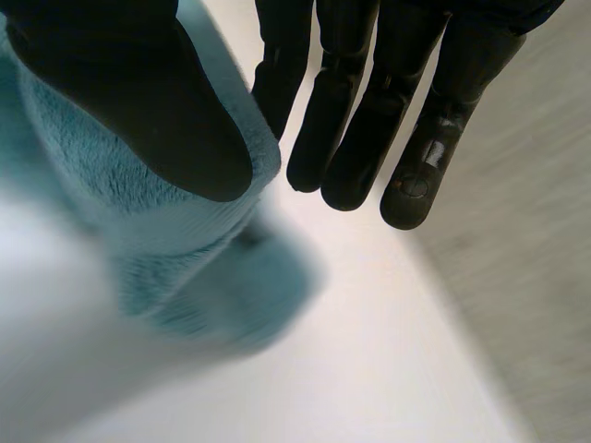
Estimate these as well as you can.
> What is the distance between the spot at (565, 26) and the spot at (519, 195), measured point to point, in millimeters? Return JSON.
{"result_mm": 229}
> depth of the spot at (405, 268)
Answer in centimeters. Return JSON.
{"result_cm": 56.9}
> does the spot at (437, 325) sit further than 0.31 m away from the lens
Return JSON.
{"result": true}
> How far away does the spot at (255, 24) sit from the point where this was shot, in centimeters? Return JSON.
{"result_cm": 66.2}
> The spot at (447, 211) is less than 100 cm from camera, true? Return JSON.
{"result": true}
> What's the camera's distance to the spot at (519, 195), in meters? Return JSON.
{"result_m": 0.515}
